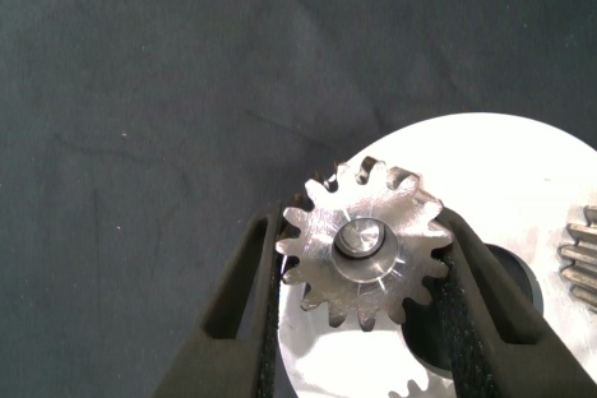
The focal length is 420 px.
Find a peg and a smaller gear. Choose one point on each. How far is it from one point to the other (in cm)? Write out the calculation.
Peg: pixel (360, 239), depth ≈ 11.3 cm
Smaller gear: pixel (334, 274), depth ≈ 10.5 cm
Difference across the image ≈ 1.1 cm
Depth difference = 11.3 - 10.5 = 0.8 cm
Straight-line distance = sqrt(difference across the image^2 + depth difference^2) = sqrt(1.1^2 + 0.8^2) = 1.4 cm
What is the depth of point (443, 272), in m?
0.102
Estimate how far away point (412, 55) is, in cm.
14.4
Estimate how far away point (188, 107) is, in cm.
14.5
